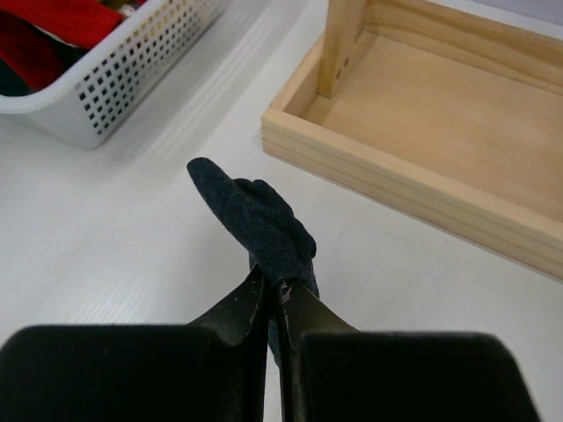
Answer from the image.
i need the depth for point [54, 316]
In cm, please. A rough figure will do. 27 centimeters
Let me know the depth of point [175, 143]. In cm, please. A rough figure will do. 35 centimeters
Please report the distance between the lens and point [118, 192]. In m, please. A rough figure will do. 0.33 meters
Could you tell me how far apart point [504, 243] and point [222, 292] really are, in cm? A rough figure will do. 24 centimeters
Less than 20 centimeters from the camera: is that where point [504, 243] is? no
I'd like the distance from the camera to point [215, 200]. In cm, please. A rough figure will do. 14 centimeters
